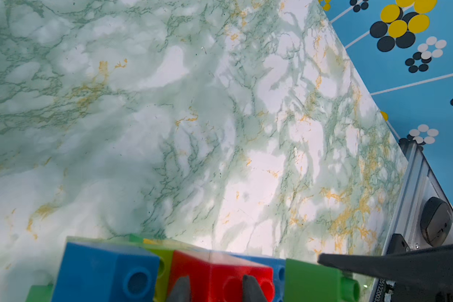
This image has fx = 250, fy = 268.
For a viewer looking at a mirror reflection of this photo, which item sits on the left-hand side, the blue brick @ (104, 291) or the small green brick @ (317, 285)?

The small green brick

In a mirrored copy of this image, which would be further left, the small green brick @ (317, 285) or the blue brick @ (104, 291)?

The small green brick

